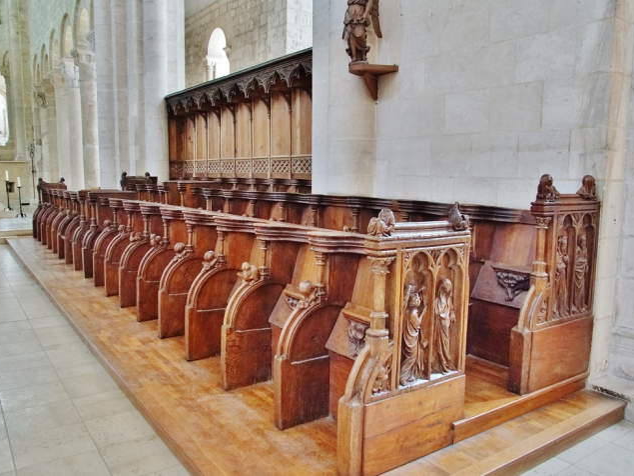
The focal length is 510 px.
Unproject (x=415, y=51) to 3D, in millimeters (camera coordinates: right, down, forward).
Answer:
(830, -1562, 4241)

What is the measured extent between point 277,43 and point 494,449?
8.31 metres

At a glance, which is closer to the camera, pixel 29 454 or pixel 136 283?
pixel 29 454

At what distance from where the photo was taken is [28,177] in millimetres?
19092

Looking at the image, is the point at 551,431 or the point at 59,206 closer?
the point at 551,431

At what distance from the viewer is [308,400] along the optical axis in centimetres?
230

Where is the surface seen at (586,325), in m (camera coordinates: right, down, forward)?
(1.51, 0.49, 2.80)

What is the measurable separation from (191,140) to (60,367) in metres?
7.10

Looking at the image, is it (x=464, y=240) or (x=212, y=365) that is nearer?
(x=464, y=240)

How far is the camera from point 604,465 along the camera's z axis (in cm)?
215

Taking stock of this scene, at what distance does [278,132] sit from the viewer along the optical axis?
726cm

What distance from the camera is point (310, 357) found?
228cm

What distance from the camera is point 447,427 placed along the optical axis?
6.89ft

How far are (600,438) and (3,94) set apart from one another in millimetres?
31290

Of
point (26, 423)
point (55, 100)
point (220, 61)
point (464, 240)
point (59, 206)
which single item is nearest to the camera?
point (464, 240)

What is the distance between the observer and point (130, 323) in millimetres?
3848

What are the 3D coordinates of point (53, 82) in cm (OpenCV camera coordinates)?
(-824, -486, 1620)

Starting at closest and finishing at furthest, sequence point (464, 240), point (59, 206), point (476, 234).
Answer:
point (464, 240), point (476, 234), point (59, 206)

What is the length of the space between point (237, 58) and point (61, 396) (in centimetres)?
859

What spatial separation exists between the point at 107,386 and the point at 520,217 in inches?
102

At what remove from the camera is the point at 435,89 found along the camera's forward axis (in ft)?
13.4

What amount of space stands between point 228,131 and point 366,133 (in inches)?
171

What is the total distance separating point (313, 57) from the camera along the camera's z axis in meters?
5.40
